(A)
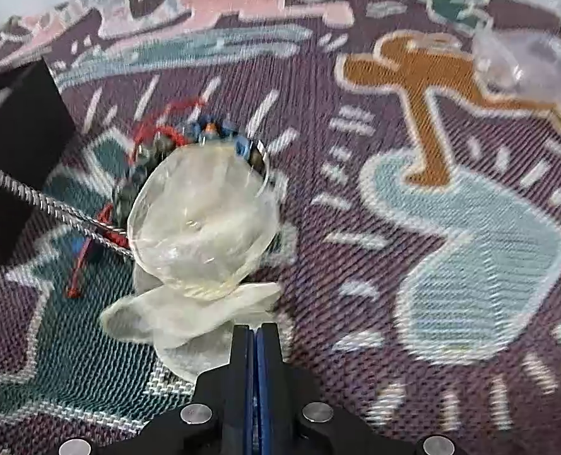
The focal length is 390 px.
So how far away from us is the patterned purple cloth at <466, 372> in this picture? 12.2 centimetres
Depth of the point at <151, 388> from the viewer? 12.4 centimetres
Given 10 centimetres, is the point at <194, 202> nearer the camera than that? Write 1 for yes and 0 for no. 0
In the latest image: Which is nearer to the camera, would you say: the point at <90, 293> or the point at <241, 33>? the point at <90, 293>
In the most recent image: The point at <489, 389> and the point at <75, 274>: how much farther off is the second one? 4.0 centimetres
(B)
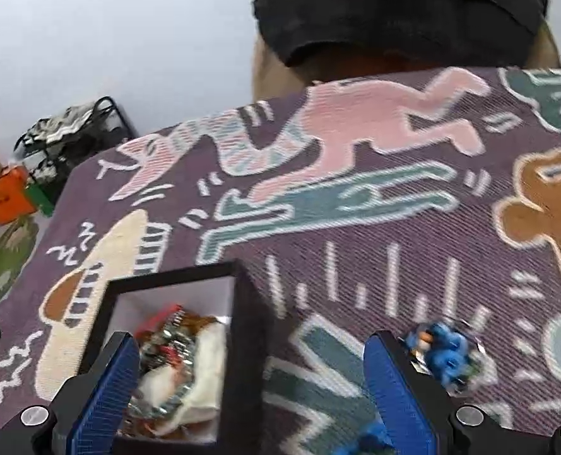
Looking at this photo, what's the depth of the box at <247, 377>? 20.7 centimetres
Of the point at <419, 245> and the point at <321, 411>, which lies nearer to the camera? the point at <321, 411>
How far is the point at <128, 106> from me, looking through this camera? 177.2 centimetres
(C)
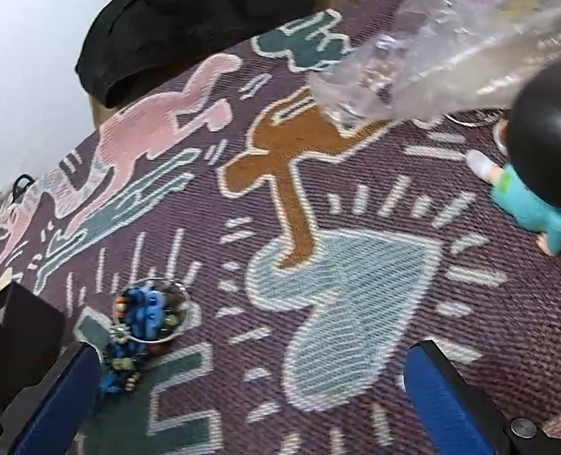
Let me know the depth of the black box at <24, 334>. 24.6 centimetres
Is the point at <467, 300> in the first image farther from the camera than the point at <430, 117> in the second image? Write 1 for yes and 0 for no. 0
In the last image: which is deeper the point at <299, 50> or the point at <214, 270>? the point at <299, 50>
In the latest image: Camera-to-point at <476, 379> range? 14.0 centimetres
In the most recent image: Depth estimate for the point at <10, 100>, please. 142.9 centimetres
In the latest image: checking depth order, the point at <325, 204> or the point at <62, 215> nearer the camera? the point at <325, 204>
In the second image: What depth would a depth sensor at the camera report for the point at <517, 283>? 22.6 centimetres
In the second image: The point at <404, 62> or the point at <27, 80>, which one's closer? the point at <404, 62>
